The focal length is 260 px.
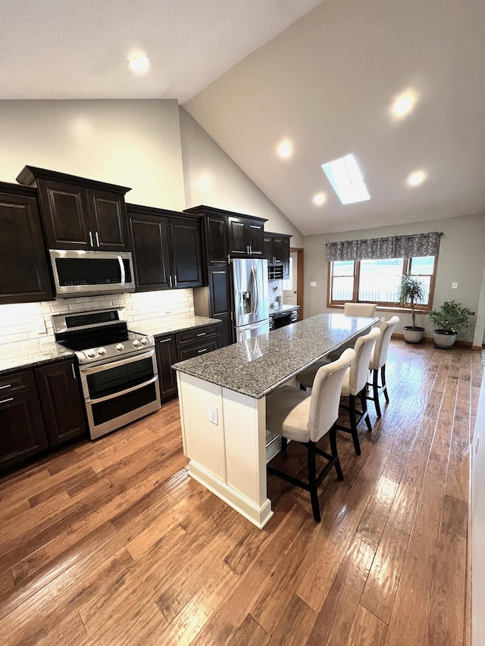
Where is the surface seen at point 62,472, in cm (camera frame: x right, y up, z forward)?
(-146, -121, 211)

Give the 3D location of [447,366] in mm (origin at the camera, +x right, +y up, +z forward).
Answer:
(3249, -697, 4125)

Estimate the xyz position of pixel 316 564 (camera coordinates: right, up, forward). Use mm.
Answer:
(394, -1288, 1387)

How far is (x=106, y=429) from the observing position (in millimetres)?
2543

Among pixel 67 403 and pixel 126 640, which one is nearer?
pixel 126 640

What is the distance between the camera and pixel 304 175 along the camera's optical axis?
4707mm

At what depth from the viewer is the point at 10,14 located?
4.80ft

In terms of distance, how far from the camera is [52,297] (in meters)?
2.35

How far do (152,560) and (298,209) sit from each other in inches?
240

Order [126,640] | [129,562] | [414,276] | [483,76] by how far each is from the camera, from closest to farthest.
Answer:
[126,640] → [129,562] → [483,76] → [414,276]

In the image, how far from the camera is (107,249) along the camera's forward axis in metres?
2.64

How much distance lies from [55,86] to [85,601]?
3.72 meters

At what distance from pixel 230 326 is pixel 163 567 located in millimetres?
2909

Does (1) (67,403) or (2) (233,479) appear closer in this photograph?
(2) (233,479)

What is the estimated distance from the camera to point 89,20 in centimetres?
166

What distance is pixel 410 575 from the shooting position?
132 centimetres

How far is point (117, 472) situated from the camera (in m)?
2.10

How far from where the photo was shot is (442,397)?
3129 millimetres

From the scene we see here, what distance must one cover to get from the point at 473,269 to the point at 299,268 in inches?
142

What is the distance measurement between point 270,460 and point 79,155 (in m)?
3.58

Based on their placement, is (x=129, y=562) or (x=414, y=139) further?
(x=414, y=139)

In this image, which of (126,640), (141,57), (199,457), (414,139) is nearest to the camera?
(126,640)

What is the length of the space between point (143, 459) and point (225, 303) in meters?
2.34
